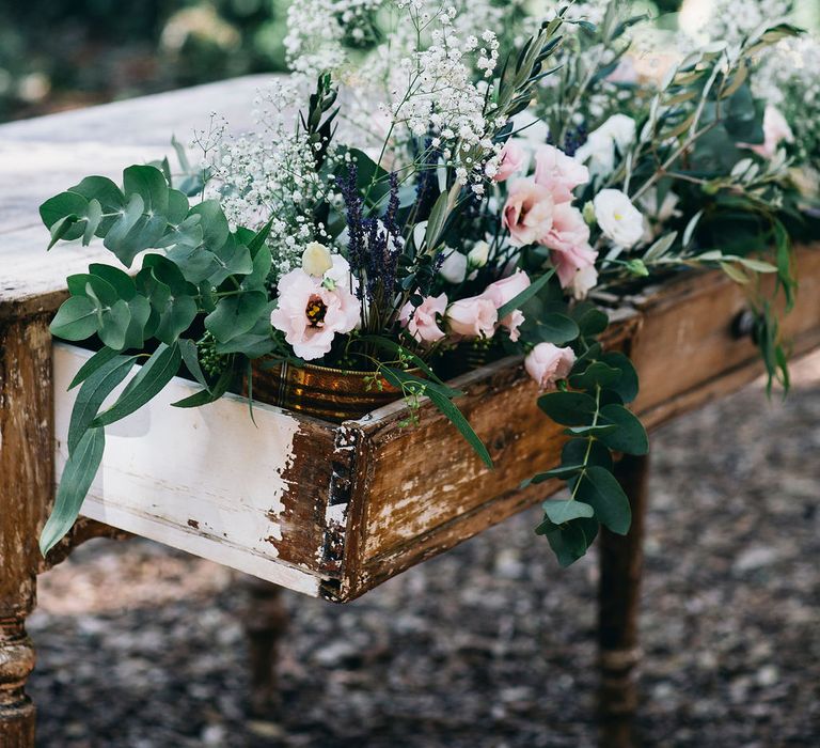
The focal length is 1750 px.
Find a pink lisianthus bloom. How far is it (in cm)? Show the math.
Position in the image: (313, 313)
Edge pixels: (277, 289), (349, 331)
Span in the image = √((349 - 277)² + (331 - 289)²) = 83 px
Actual span ≈ 7.5 cm
Depth = focal length · actual span / span in the image = 1750 · 7.5 / 83 = 158.1 cm
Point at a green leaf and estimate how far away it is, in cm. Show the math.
Position in the image: (74, 487)
Edge pixels: (44, 555), (99, 429)
Span in the image = √((99 - 44)² + (555 - 429)²) = 137 px
Actual span ≈ 12.6 cm
Depth = focal length · actual span / span in the image = 1750 · 12.6 / 137 = 160.9 cm
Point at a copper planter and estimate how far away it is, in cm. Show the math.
Position in the image: (322, 390)
Edge pixels: (253, 384), (399, 398)
Span in the image = √((399 - 253)² + (398 - 384)²) = 147 px
Actual span ≈ 13.6 cm
Depth = focal length · actual span / span in the image = 1750 · 13.6 / 147 = 161.9 cm
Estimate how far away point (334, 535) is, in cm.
157.9
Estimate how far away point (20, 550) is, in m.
1.747
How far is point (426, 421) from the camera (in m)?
1.629
